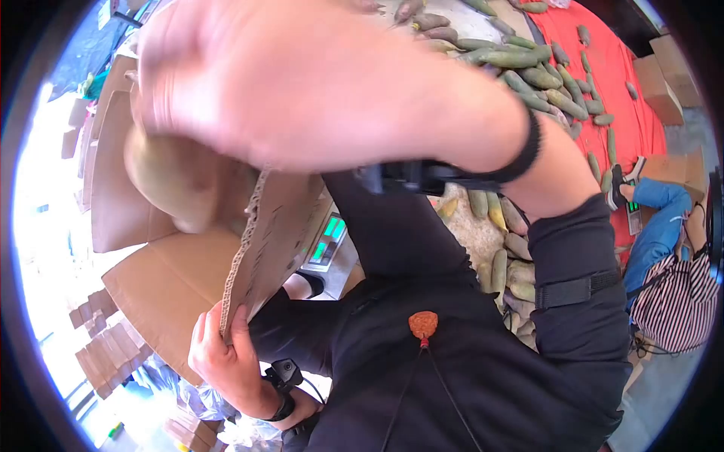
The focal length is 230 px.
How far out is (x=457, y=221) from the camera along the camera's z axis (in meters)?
0.722

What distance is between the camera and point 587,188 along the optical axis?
11.6cm

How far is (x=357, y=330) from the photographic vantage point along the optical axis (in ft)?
1.055

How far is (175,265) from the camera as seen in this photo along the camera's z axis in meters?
0.321

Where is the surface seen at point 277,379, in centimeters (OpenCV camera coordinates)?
(-13.3, 21.3, 25.0)

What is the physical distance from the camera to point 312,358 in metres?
0.401

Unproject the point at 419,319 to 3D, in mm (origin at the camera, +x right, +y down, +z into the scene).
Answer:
(55, 112, 259)

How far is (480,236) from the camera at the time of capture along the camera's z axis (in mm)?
735

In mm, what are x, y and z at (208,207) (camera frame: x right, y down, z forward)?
(-173, -19, 200)

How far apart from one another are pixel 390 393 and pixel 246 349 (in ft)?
0.480

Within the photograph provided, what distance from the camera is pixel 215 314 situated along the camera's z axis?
0.171 meters

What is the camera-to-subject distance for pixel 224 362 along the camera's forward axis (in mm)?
153

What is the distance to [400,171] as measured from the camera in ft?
0.447
